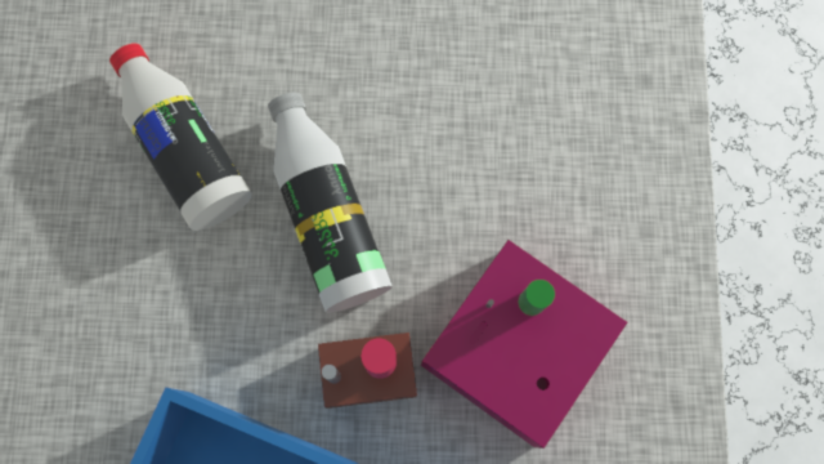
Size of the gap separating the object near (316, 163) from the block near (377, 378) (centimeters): 2.5 cm
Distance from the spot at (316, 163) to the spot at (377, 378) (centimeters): 17.9 cm
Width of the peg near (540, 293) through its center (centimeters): 2.1 cm
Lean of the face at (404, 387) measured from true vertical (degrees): 90°
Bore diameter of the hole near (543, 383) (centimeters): 1.0 cm
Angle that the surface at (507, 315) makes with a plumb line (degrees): 90°
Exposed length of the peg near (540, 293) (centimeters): 4.5 cm
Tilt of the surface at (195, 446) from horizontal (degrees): 0°
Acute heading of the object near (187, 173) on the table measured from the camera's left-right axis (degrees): 57°
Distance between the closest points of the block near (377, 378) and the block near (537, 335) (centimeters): 0.7 cm
